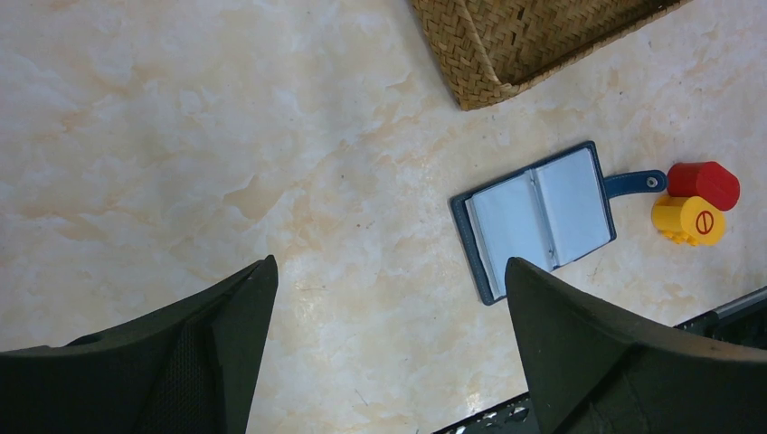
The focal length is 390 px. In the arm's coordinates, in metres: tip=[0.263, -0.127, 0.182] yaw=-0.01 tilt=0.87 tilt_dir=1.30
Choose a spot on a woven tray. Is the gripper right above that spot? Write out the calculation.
Woven tray: pixel (504, 42)
Spot straight below the gripper: (329, 233)
Error right in the image ≈ 0.151 m
Error up in the image ≈ 0.164 m
Image right, in the arm's axes = (cos(yaw), sin(yaw)) = (cos(-0.01), sin(-0.01)) = (1.000, -0.010)
Image up, in the arm's axes = (-sin(yaw), cos(yaw)) = (0.010, 1.000)
Move = error right * image right + error up * image up = 0.151 * (1.000, -0.010) + 0.164 * (0.010, 1.000) = (0.153, 0.162) m
Goal = tip + move = (0.263, -0.127) + (0.153, 0.162) = (0.416, 0.035) m
Length of the move = sqrt(0.153^2 + 0.162^2) = 0.223 m
Lined up (within 0.02 m)? 0.223 >= 0.02, so no
